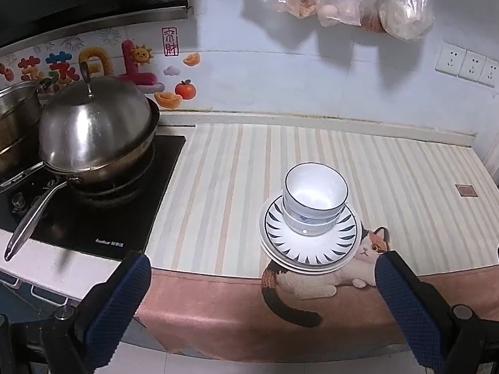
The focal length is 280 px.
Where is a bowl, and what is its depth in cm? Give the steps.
Position in the image: (313, 190)
Opposite edges: (283, 183), (346, 198)
Span in pixels = √((346 - 283)² + (198 - 183)²) = 65 px
True span ≈ 11.7 cm
Distance from the camera = focal length × true span / span in pixels = 280 × 11.7 / 65 = 50.4 cm
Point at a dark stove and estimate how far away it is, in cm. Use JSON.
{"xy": [73, 223], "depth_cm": 53.3}
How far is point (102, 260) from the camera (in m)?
0.486
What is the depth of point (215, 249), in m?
0.533
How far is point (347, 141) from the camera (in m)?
0.800
